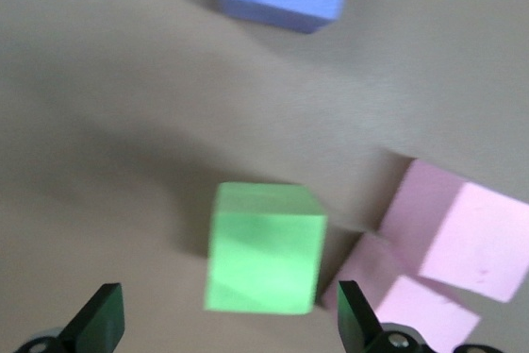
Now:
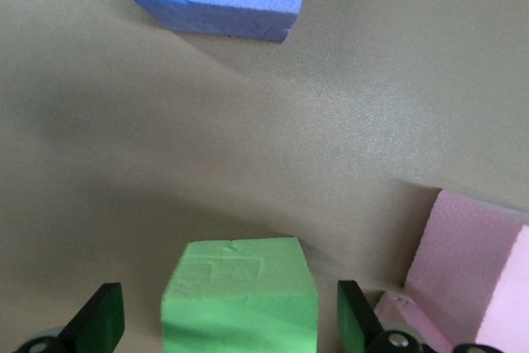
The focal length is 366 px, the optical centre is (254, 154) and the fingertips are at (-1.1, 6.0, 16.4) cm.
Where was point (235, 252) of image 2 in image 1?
[259, 191]
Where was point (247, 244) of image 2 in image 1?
[268, 187]
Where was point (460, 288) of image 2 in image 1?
[418, 228]
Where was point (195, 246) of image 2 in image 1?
[228, 185]
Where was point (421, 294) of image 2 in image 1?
[390, 234]
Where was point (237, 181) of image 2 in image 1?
[261, 139]
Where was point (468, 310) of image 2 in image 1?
[421, 243]
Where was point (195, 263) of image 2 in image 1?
[231, 195]
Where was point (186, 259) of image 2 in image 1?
[223, 192]
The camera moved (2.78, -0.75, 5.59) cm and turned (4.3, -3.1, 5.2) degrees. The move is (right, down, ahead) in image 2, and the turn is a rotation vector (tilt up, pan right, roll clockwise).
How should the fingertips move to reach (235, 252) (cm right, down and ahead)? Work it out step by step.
Match in image 1: (259, 191)
Lens distortion: small
With the camera's turn undone = (259, 191) rotated by (-4.3, 3.1, -5.2) degrees = (284, 218)
Disparity in x = 284 - 235 = 49 px
Pixels from centre = 284 - 254 = 30 px
Depth = (focal length * move right - pixels from centre * move ahead) / disparity = (366 * 2.78 - 30 * 5.59) / 49 = (1017.48 - 167.7) / 49 = 849.78 / 49 = 17.3 cm
Right of the camera = (x - centre x) * depth / focal length = (235 - 254) * 17.3 / 366 = -0.9 cm
Down from the camera = (y - centre y) * depth / focal length = (252 - 154) * 17.3 / 366 = 4.6 cm
From the fingertips = (right, down, depth) - fingertips = (-0.9, 4.6, 17.3) - (-1.1, 6.0, 16.4) = (0.2, -1.4, 0.9) cm
Is that point where the fingertips would close? maybe
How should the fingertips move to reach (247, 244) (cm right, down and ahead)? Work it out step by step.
Match in image 1: (268, 187)
Lens distortion: small
With the camera's turn undone = (268, 187) rotated by (-4.3, 3.1, -5.2) degrees = (292, 213)
Disparity in x = 292 - 247 = 45 px
Pixels from centre = 292 - 254 = 38 px
Depth = (focal length * move right - pixels from centre * move ahead) / disparity = (366 * 2.78 - 38 * 5.59) / 45 = (1017.48 - 212.42) / 45 = 805.06 / 45 = 17.9 cm
Right of the camera = (x - centre x) * depth / focal length = (247 - 254) * 17.9 / 366 = -0.3 cm
Down from the camera = (y - centre y) * depth / focal length = (244 - 154) * 17.9 / 366 = 4.4 cm
From the fingertips = (right, down, depth) - fingertips = (-0.3, 4.4, 17.9) - (-1.1, 6.0, 16.4) = (0.8, -1.6, 1.5) cm
Is that point where the fingertips would close? no
